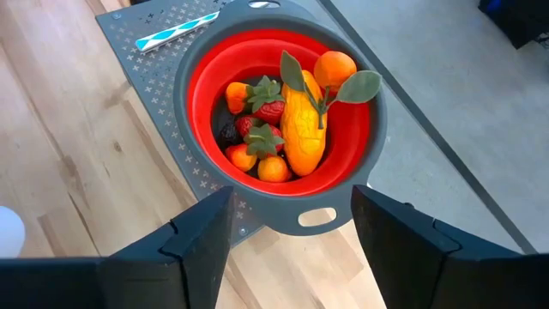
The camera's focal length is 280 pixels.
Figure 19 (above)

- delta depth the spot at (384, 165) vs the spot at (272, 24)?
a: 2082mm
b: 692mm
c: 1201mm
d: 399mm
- c
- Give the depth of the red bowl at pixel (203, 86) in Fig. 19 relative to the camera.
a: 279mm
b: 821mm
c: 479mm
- a
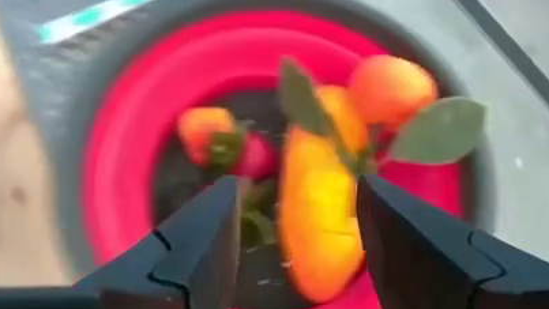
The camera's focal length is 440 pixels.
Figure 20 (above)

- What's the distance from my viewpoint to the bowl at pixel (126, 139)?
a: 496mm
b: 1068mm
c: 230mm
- c
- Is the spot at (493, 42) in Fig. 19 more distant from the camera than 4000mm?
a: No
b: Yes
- a
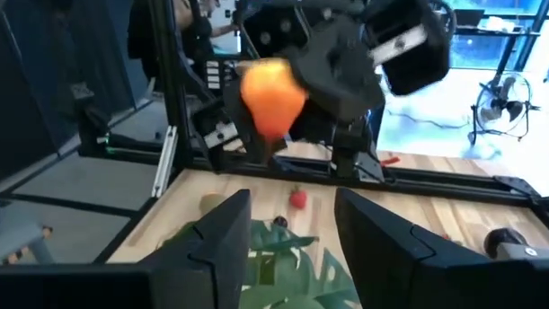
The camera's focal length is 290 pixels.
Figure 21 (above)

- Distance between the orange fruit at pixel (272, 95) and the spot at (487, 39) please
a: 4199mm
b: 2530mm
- a
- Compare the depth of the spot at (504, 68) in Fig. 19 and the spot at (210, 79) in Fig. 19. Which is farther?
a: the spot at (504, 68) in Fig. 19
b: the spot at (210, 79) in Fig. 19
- a
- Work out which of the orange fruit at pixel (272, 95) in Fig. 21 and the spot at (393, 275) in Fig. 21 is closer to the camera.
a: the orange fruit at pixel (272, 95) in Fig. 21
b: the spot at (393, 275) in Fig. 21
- b
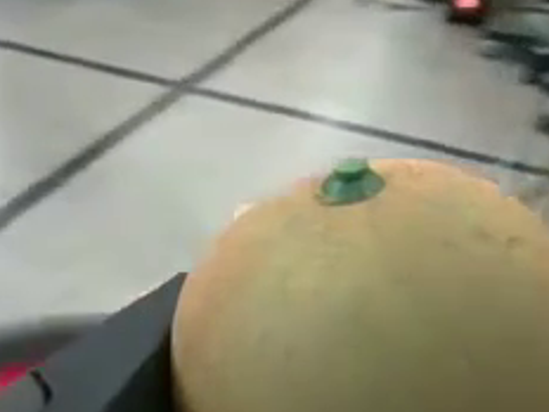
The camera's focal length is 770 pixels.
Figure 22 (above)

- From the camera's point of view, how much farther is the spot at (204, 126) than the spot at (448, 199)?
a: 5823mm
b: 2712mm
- b
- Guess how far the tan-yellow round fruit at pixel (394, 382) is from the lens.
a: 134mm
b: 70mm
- b
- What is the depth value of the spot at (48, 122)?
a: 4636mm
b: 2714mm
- b
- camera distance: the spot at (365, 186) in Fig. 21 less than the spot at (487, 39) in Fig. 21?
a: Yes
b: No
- a
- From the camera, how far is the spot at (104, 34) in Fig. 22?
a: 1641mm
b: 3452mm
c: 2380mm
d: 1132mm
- b
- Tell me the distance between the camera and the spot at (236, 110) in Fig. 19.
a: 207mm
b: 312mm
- b
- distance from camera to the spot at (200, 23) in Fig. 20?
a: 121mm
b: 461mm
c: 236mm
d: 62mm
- c
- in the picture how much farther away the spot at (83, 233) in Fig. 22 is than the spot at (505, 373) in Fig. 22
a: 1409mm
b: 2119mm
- b
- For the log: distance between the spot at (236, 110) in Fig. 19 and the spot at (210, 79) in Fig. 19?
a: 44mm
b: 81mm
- a
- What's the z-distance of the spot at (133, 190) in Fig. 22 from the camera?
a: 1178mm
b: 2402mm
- b
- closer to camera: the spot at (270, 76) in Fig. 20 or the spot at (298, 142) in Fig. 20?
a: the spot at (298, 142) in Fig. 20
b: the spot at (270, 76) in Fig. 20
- a
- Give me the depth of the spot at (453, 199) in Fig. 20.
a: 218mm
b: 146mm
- a
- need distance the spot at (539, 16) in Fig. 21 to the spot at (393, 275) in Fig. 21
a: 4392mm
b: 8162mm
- a
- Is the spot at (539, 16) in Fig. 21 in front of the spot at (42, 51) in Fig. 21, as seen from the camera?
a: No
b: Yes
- a
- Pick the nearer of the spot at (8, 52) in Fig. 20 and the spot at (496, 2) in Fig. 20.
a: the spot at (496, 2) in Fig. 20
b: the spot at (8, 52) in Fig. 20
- b
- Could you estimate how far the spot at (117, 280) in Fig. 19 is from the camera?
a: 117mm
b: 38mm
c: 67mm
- b
